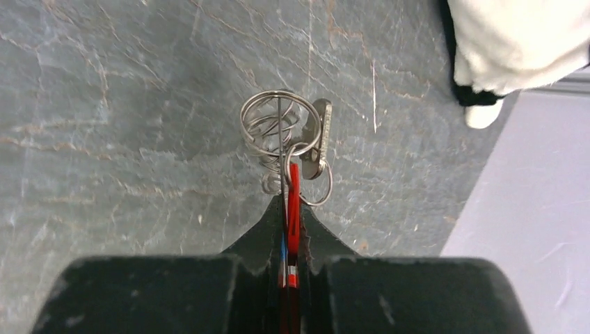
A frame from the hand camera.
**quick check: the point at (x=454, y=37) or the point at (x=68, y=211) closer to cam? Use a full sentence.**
Of the point at (x=454, y=37) and the point at (x=68, y=211), the one in front from the camera's view is the point at (x=68, y=211).

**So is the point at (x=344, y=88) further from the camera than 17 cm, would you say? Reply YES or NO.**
YES.

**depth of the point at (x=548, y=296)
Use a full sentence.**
By my estimate, the point at (x=548, y=296) is 44.8 cm from the camera.

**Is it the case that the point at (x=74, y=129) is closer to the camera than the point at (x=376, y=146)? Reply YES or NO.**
YES.

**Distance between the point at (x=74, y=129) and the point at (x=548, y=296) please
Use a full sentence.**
The point at (x=74, y=129) and the point at (x=548, y=296) are 61.3 cm apart.

